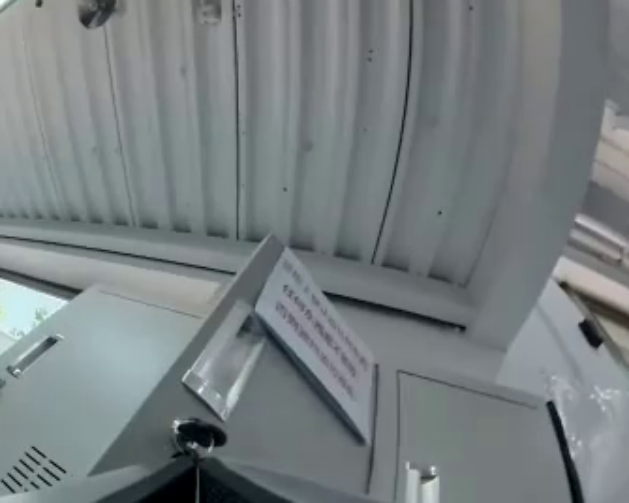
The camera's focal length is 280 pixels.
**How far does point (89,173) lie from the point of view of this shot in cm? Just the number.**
147.1

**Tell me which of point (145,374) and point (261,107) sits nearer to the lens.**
point (145,374)

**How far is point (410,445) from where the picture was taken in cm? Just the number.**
30.8

